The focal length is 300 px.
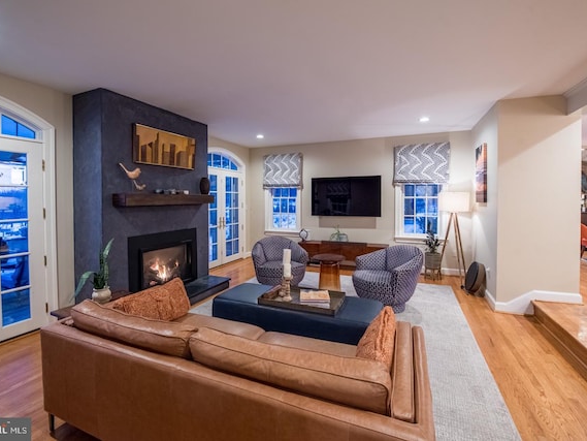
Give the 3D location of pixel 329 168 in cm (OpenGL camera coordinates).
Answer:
(77, 110, -642)

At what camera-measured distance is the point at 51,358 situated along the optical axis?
5.71 ft

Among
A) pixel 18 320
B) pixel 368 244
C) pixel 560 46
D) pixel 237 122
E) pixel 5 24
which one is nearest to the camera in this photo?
pixel 5 24

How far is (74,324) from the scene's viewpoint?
1.79 m

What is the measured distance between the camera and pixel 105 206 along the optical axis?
11.2 feet

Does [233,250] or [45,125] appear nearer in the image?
[45,125]

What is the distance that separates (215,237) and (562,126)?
18.6 feet

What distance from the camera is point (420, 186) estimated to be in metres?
5.87

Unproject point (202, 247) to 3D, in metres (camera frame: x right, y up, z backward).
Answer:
(-1.51, -0.45, -4.96)

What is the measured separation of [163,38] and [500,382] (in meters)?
3.72

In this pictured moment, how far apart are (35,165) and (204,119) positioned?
2204 millimetres

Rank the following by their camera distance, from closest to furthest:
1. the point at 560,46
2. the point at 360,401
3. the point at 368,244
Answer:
the point at 360,401 → the point at 560,46 → the point at 368,244

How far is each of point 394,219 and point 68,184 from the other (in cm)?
528

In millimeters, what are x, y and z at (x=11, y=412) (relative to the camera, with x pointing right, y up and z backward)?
(-1897, -1292, -1997)

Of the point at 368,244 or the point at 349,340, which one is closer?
the point at 349,340

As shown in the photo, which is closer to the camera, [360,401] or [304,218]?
[360,401]

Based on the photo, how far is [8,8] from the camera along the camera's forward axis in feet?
6.26

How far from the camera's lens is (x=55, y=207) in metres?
3.39

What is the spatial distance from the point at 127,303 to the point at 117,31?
197cm

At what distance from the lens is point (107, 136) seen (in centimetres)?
340

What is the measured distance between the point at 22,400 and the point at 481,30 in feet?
13.9

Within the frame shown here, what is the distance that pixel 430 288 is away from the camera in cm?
469

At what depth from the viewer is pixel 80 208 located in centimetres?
351
